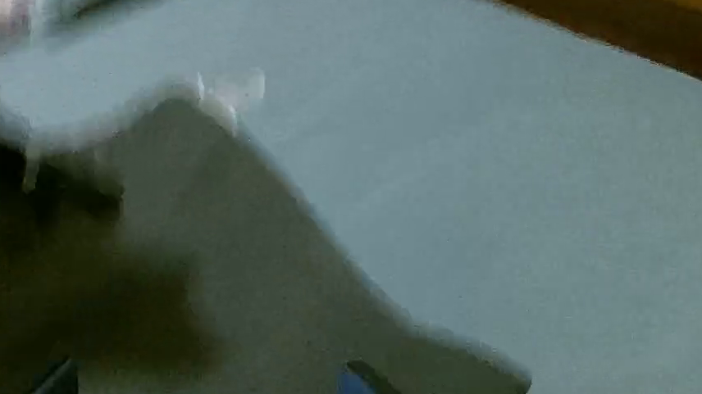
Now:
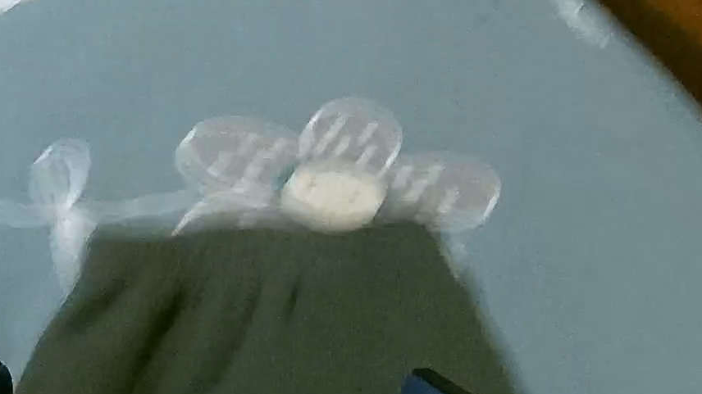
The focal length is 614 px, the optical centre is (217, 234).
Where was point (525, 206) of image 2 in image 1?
[252, 58]
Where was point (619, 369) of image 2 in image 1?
[304, 92]
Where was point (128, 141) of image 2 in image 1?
[30, 120]
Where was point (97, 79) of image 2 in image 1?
[11, 106]
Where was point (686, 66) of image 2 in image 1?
out of view
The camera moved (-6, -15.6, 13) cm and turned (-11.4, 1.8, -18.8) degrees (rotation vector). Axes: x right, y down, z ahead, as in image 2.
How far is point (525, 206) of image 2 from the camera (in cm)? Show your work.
In image 1: (252, 58)
Lens distortion: too large to triangulate
Depth ≈ 21.1 cm
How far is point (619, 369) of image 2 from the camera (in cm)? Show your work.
In image 1: (304, 92)
Lens distortion: too large to triangulate
Depth ≈ 15.9 cm
